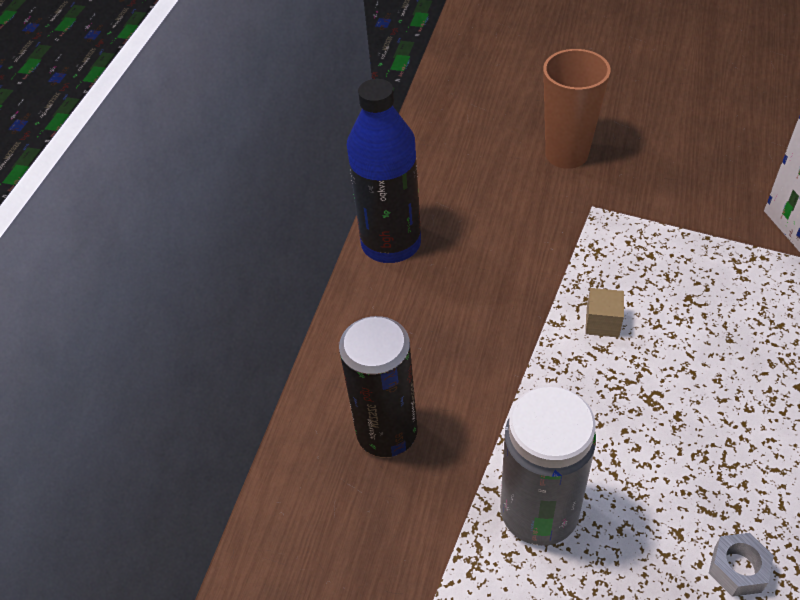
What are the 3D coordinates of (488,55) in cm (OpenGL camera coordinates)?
(11.0, 30.4, -107.7)

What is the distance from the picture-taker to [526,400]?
1.951 ft

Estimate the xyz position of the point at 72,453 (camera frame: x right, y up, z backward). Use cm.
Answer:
(-32.0, -15.0, -84.8)

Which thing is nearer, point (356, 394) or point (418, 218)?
point (356, 394)

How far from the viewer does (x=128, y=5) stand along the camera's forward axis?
253.0 cm

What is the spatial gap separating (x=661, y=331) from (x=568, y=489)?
25.3 centimetres

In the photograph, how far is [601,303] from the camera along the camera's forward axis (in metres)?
0.781

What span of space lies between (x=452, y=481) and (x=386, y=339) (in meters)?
0.150

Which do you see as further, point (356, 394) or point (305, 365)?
point (305, 365)

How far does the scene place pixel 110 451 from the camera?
0.918 metres

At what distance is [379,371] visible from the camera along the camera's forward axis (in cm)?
63.1

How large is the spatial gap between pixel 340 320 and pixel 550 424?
0.986 ft

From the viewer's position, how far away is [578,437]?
57.4cm

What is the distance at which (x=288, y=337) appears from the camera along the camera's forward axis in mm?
1408

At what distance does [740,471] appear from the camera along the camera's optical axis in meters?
0.703

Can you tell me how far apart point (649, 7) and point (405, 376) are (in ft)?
2.337

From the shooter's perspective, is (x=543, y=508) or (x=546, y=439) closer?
(x=546, y=439)
